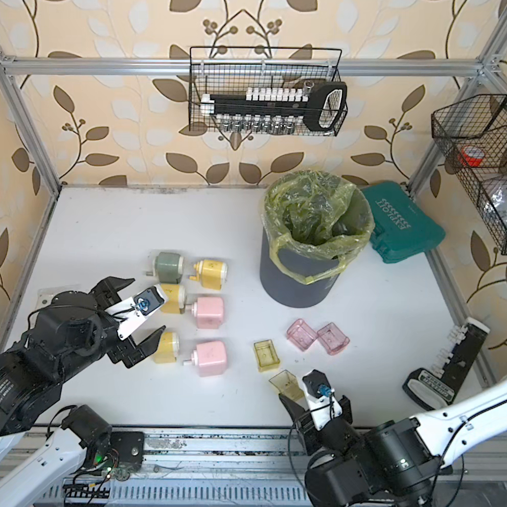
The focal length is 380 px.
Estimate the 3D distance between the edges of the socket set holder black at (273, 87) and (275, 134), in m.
0.113
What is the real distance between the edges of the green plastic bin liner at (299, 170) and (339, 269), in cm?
23.9
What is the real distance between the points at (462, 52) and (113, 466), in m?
1.213
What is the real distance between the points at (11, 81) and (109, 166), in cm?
35.9
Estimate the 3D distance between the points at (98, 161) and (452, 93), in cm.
102.3
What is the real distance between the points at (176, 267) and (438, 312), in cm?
68.1
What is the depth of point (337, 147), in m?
1.142
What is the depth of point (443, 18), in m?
0.856
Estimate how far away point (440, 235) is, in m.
1.053
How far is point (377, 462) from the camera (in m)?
0.528
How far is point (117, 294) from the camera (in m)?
0.586
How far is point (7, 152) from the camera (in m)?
1.034
